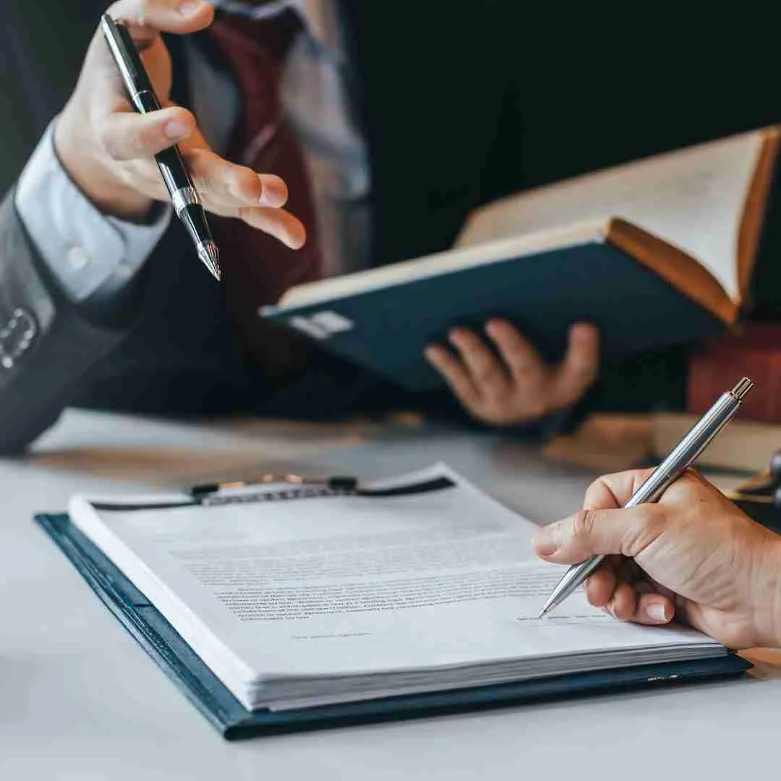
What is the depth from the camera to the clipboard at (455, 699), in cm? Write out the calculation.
Edges: (35, 523), (749, 668)
Real size parallel to the image plane ≈ 36.1 cm
Size in the image = √((749 − 35)² + (668 − 523)²) = 729 px
Focal length ≈ 1120 px
Depth = focal length × real size / size in the image = 1120 × 36.1 / 729 = 55.5 cm
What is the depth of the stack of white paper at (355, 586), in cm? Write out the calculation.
Edges: (68, 507), (726, 653)
Real size parallel to the image plane ≈ 38.8 cm
Size in the image = √((726 − 68)² + (653 − 507)²) = 674 px
Depth = focal length × real size / size in the image = 1120 × 38.8 / 674 = 64.5 cm
